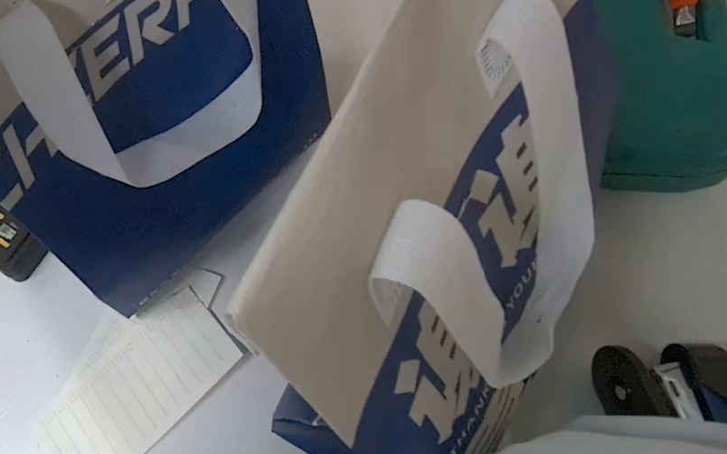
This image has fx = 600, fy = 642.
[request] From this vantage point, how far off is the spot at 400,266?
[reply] about 0.180 m
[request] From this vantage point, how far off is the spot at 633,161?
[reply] about 0.424 m
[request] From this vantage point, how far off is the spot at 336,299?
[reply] about 0.171 m
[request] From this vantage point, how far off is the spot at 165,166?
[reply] about 0.322 m
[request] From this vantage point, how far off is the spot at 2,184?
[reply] about 0.251 m
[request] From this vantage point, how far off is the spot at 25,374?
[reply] about 0.379 m
